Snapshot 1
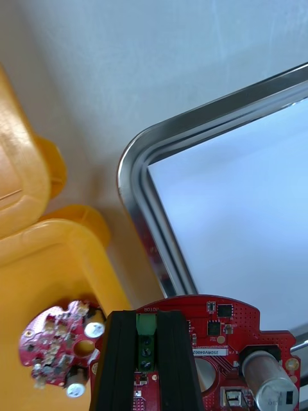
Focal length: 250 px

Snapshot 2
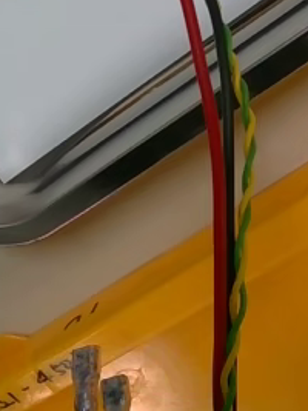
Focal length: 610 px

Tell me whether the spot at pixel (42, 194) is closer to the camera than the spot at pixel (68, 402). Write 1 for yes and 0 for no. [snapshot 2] 1
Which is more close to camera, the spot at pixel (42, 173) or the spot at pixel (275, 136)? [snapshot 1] Of the spot at pixel (42, 173) and the spot at pixel (275, 136), nearest the camera position is the spot at pixel (42, 173).
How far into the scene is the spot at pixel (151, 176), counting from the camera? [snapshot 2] Measured from the camera, the spot at pixel (151, 176) is 271 mm away.
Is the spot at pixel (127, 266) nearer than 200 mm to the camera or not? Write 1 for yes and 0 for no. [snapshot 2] 0
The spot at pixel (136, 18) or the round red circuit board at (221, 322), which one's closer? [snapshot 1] Looking at the round red circuit board at (221, 322) and the spot at pixel (136, 18), the camera sits closer to the round red circuit board at (221, 322).
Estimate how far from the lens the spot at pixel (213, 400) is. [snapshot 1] In camera coordinates, the spot at pixel (213, 400) has a depth of 117 mm.
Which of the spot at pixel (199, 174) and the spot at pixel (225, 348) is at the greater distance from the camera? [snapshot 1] Looking at the spot at pixel (199, 174) and the spot at pixel (225, 348), the one further back is the spot at pixel (199, 174).
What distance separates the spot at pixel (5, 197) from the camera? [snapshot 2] In camera coordinates, the spot at pixel (5, 197) has a depth of 262 mm.
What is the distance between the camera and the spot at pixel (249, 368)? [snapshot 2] The range from the camera to the spot at pixel (249, 368) is 304 mm.
